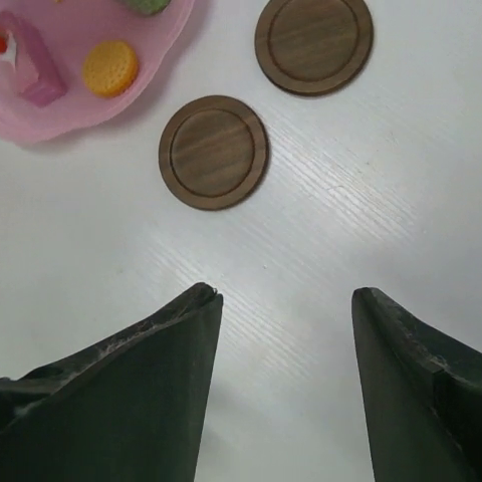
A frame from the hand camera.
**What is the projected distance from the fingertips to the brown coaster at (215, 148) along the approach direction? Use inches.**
That'd be 7.4in.

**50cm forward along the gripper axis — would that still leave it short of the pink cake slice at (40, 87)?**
No.

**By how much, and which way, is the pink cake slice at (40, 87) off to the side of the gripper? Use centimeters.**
It comes to 20.0cm left.

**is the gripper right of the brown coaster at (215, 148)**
Yes.

